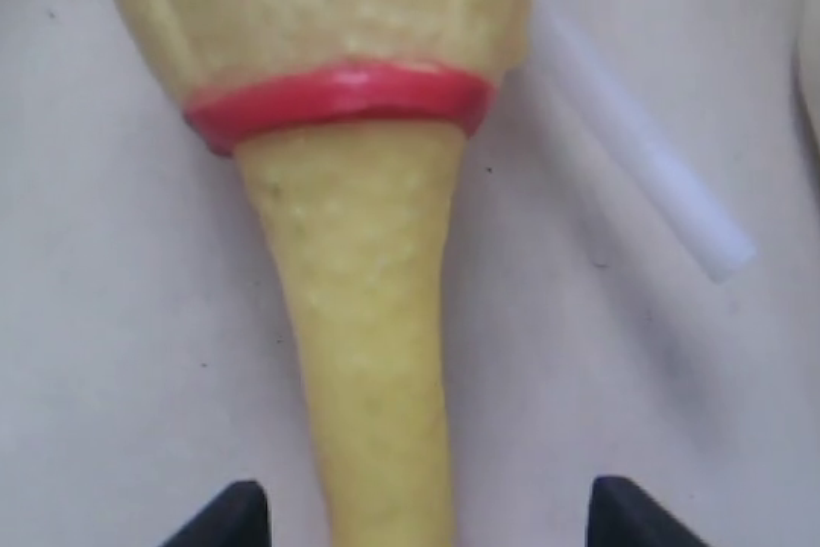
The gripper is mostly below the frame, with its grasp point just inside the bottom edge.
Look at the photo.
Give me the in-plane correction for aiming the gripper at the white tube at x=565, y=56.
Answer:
Approximately 3.6 cm right and 7.1 cm up.
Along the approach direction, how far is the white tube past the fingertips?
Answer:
That'd be 10.3 cm.
